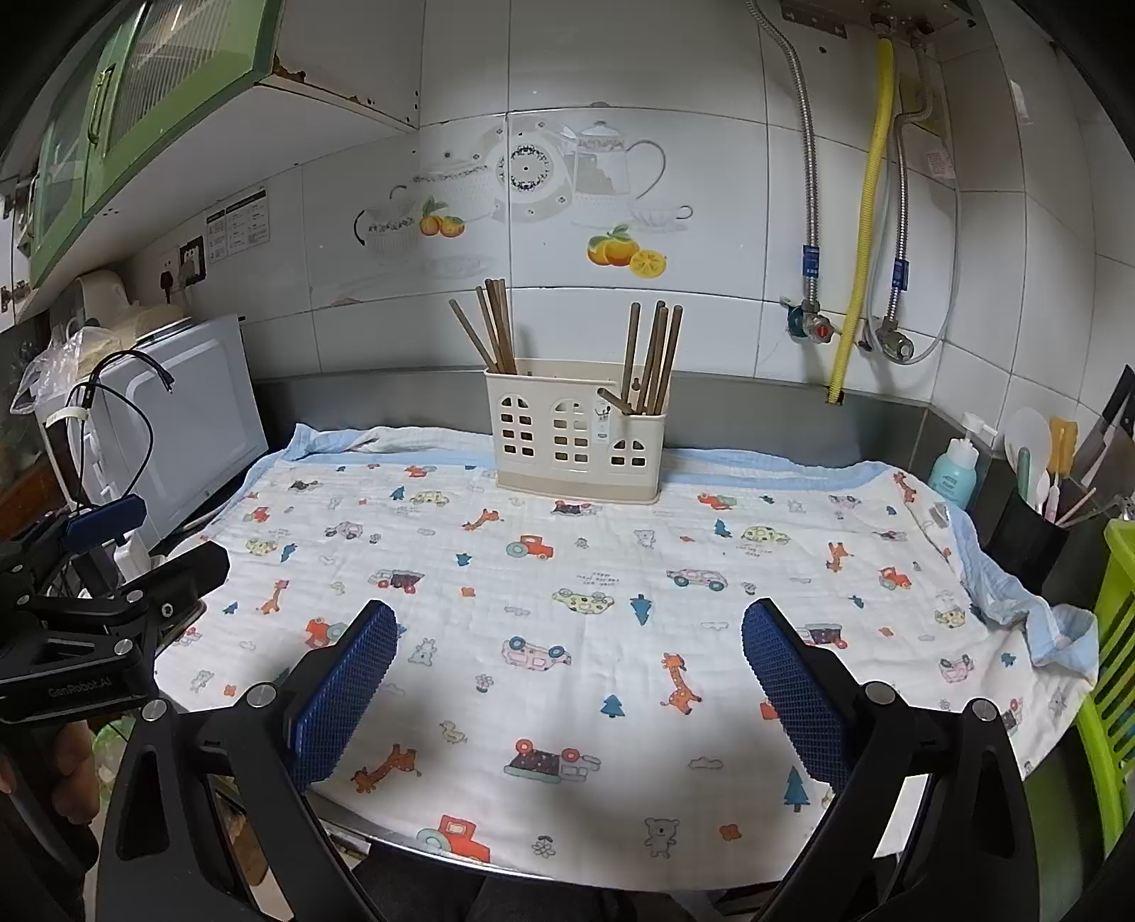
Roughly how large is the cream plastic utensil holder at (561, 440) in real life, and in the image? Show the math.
Actual size ~ 18.7 cm
Opposite edges: (493, 426), (663, 435)
Size in the image = sqrt((663 - 493)**2 + (435 - 426)**2) = 170 px
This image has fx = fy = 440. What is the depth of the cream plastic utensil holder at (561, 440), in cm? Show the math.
Distance from the camera = focal length * actual size / size in the image = 440 * 18.7 / 170 = 48.4 cm
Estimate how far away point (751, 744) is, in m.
0.235
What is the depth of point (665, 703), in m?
0.272
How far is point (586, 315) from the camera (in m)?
0.540
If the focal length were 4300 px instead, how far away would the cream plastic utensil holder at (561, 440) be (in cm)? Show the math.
Distance from the camera = focal length * actual size / size in the image = 4300 * 18.7 / 170 = 473.0 cm
